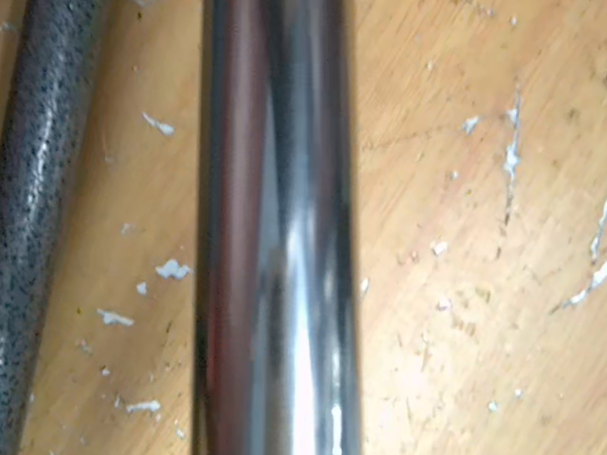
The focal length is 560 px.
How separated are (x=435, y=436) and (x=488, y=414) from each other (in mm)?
20

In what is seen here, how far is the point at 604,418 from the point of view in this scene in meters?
0.209

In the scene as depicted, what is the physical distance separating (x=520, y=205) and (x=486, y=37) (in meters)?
0.054

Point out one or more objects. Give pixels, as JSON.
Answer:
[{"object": "chrome-shafted hoe", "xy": [273, 151]}]

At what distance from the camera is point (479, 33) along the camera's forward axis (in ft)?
0.630

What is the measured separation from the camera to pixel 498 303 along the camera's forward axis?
0.200 metres

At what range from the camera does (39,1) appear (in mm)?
149

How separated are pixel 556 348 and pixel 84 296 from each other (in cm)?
16.2

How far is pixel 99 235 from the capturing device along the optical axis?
7.11 inches

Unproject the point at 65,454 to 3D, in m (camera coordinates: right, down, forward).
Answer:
(-0.081, 0.072, 0.185)

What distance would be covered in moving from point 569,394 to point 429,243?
0.071m

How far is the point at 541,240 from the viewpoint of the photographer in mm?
201

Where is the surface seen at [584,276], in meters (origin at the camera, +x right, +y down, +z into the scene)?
(0.095, 0.016, 0.204)

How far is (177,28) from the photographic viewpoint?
179 mm

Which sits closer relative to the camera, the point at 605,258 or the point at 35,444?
the point at 35,444

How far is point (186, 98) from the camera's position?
18.1cm
